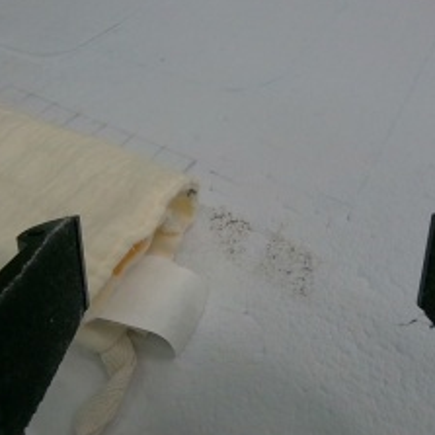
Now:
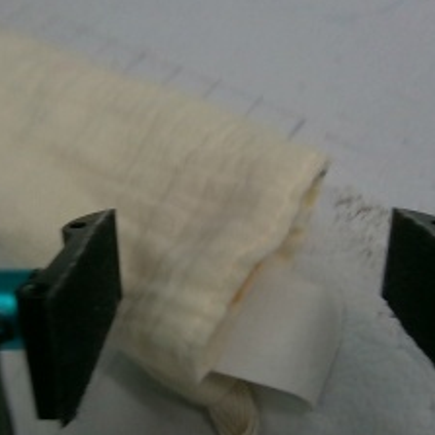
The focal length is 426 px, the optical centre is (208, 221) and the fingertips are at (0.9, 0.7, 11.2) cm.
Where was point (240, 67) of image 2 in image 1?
[153, 123]
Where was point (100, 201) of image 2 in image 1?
[21, 204]
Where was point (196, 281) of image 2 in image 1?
[93, 252]
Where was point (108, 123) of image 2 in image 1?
[38, 156]
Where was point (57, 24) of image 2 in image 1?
[10, 90]
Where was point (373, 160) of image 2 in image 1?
[242, 188]
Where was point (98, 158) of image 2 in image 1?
[26, 178]
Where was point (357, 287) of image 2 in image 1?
[221, 274]
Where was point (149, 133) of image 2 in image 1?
[67, 162]
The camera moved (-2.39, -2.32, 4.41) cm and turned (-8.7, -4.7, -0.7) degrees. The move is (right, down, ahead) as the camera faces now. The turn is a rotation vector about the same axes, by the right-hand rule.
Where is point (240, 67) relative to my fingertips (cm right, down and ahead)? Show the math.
Match in image 1: (153, 123)
Lens distortion: small
Corrected for the turn = (153, 123) rotated by (8.7, 4.7, 0.7) degrees = (188, 52)
Shift in x = 188 - 240 = -52 px
Pixels from centre = 188 - 208 = -20 px
Depth = (focal length · move right - pixels from centre · move ahead) / shift = (426 · (-2.39) - (-20) · 4.41) / (-52) = (-1018.14 - (-88.2)) / (-52) = -929.94 / (-52) = 17.9 cm
Right of the camera = (x - centre x) · depth / focal length = (240 - 208) · 17.9 / 426 = 1.3 cm
Down from the camera = (y - centre y) · depth / focal length = (67 - 221) · 17.9 / 426 = -6.5 cm
Offset = (right, down, depth) - fingertips = (1.3, -6.5, 17.9) - (0.9, 0.7, 11.2) = (0.4, -7.2, 6.7) cm
Is that point where the fingertips would close? no
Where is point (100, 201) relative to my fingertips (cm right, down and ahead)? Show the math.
Match in image 1: (21, 204)
Lens distortion: small
Corrected for the turn = (21, 204) rotated by (8.7, 4.7, 0.7) degrees = (59, 138)
Shift in y = 138 - 201 = -63 px
Pixels from centre = 138 - 221 = -83 px
Depth = (focal length · move down - pixels from centre · move ahead) / shift = (426 · (-2.32) - (-83) · 4.41) / (-63) = (-988.32 - (-366.03)) / (-63) = -622.29 / (-63) = 9.9 cm
Right of the camera = (x - centre x) · depth / focal length = (100 - 208) · 9.9 / 426 = -2.5 cm
Down from the camera = (y - centre y) · depth / focal length = (201 - 221) · 9.9 / 426 = -0.5 cm
Offset = (right, down, depth) - fingertips = (-2.5, -0.5, 9.9) - (0.9, 0.7, 11.2) = (-3.4, -1.2, -1.3) cm
Is that point where the fingertips would close? maybe
